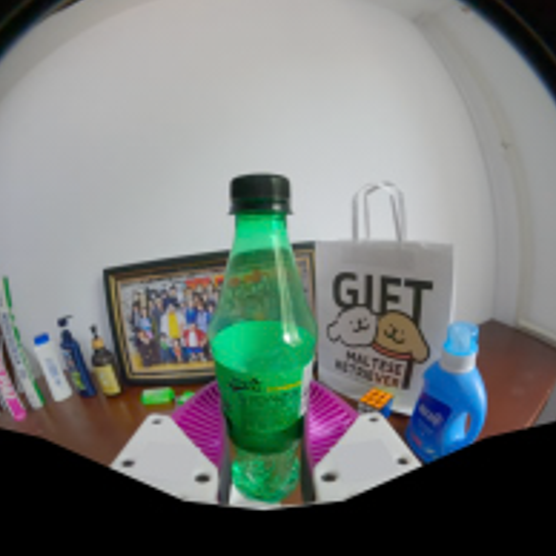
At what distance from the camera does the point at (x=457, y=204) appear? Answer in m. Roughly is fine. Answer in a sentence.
Along the camera's viewing axis, the point at (x=457, y=204) is 0.78 m out.
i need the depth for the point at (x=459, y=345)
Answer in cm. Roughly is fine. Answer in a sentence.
Relative to the camera, the point at (x=459, y=345) sits at a depth of 26 cm.
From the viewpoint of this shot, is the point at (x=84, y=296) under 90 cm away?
yes
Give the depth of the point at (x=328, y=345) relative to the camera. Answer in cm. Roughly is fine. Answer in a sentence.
The point at (x=328, y=345) sits 56 cm from the camera.
